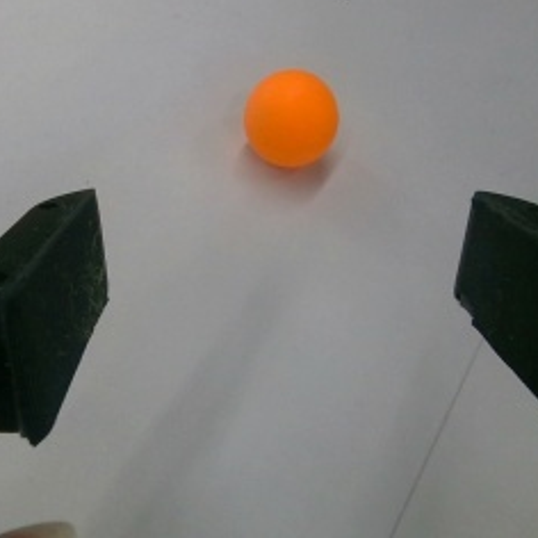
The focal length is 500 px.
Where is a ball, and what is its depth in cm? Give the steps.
Position in the image: (290, 117)
Opposite edges: (291, 69), (291, 169)
Size in pixels = 169 - 69 = 100 px
Real size: about 4.0 cm
Depth = focal length * real size / size in pixels = 500 * 4.0 / 100 = 20.0 cm
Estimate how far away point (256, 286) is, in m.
0.192
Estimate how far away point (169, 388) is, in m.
0.169
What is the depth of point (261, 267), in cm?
19.7
